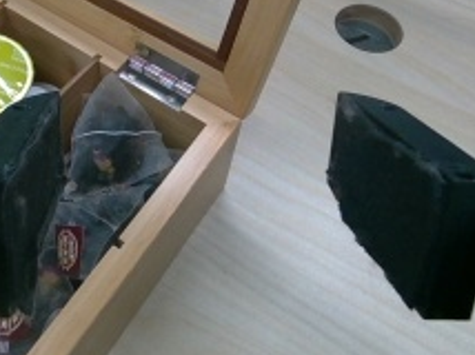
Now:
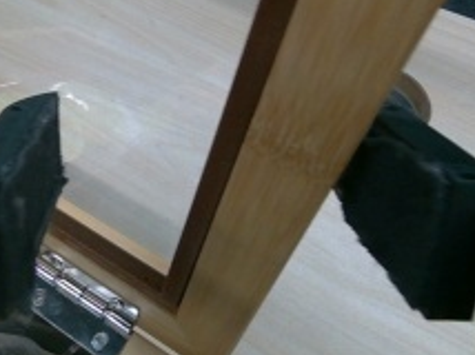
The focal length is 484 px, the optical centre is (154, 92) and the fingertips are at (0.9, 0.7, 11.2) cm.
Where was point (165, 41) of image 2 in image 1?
out of view
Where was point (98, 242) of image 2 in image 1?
[176, 34]
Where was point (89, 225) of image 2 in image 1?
[171, 25]
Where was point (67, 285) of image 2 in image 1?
[152, 67]
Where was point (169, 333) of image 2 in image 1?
[216, 89]
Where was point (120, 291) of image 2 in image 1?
[187, 65]
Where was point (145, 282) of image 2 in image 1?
[204, 55]
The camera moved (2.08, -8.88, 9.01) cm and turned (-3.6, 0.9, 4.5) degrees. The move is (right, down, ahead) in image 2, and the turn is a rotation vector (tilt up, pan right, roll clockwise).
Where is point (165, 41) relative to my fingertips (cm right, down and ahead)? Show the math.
In image 1: out of view, so can't triangulate
Depth ≈ 30.0 cm
Right of the camera = (x - centre x) × depth / focal length = (165 - 154) × 30.0 / 484 = 0.7 cm
Down from the camera = (y - centre y) × depth / focal length = (41 - 92) × 30.0 / 484 = -3.2 cm
From the fingertips = (right, down, depth) - fingertips = (0.7, -3.2, 30.0) - (0.9, 0.7, 11.2) = (-0.2, -3.9, 18.8) cm
Between the fingers? no
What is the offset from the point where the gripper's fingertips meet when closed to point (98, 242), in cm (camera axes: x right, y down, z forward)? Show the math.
In image 1: (176, 34)
Lens distortion: small
With the camera's turn undone = (176, 34) rotated by (3.6, -0.9, -4.5) degrees = (163, 2)
Parallax in y = 2 - 242 = -240 px
Pixels from centre = 2 - 92 = -90 px
Depth = (focal length × move down - pixels from centre × move ahead) / parallax = (484 × (-8.88) - (-90) × 9.01) / (-240) = (-4297.92 - (-810.9)) / (-240) = -3487.02 / (-240) = 14.5 cm
Right of the camera = (x - centre x) × depth / focal length = (98 - 154) × 14.5 / 484 = -1.7 cm
Down from the camera = (y - centre y) × depth / focal length = (242 - 92) × 14.5 / 484 = 4.5 cm
From the fingertips = (right, down, depth) - fingertips = (-1.7, 4.5, 14.5) - (0.9, 0.7, 11.2) = (-2.6, 3.8, 3.3) cm
Between the fingers? no
